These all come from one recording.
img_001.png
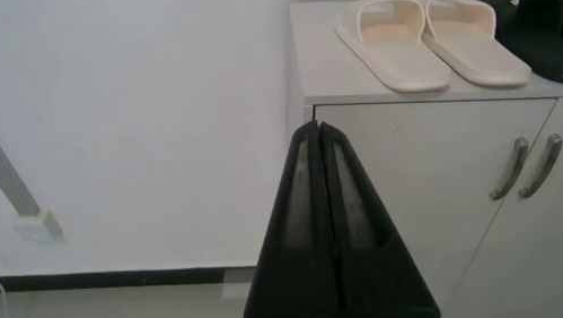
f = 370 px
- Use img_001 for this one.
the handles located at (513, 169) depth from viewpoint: 37 cm
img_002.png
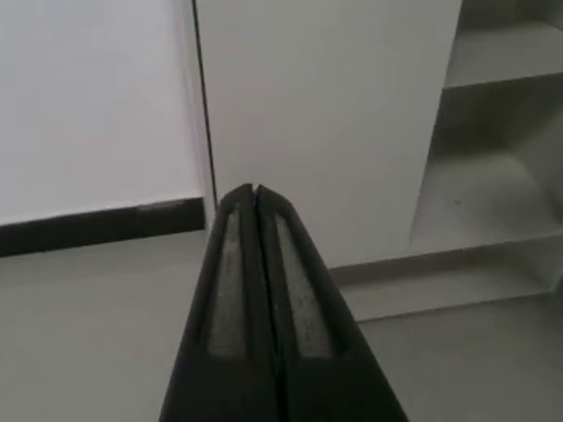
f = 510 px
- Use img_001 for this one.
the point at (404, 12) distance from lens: 37 cm
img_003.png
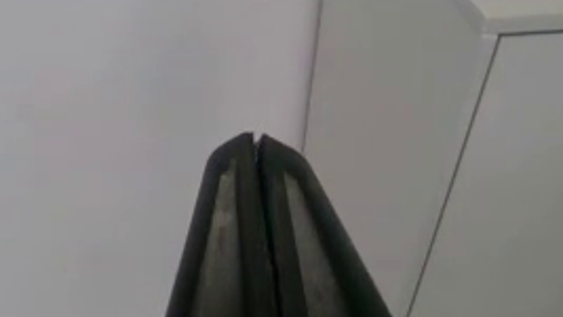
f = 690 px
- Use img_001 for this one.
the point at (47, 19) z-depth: 50 cm
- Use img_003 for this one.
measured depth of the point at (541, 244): 43 cm
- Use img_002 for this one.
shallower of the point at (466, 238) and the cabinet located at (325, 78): the cabinet located at (325, 78)
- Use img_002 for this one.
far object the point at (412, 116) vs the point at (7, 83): the point at (7, 83)
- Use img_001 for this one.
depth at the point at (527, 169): 38 cm
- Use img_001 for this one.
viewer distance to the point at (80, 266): 82 cm
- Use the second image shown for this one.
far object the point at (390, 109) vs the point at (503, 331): the point at (503, 331)
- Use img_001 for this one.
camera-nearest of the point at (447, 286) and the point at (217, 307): the point at (447, 286)
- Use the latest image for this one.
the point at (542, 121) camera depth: 37 cm
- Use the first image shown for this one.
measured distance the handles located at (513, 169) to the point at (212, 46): 41 cm
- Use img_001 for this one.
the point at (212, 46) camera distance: 53 cm
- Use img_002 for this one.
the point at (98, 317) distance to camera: 67 cm
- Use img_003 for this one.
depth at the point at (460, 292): 45 cm
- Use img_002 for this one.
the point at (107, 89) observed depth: 63 cm
